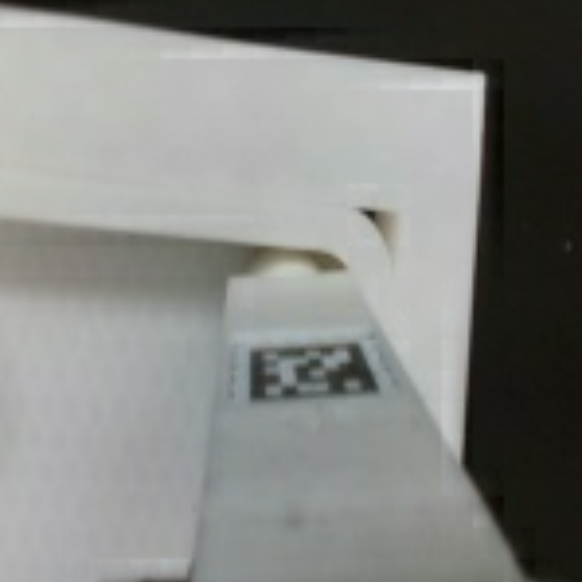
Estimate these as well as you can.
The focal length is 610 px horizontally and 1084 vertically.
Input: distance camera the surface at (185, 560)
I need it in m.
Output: 0.19
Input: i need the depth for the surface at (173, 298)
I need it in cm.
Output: 18
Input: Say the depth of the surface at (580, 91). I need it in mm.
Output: 185
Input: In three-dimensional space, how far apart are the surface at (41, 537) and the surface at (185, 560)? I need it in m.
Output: 0.04
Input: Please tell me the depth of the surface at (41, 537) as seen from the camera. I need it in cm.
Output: 18
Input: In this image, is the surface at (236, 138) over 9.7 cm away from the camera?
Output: yes
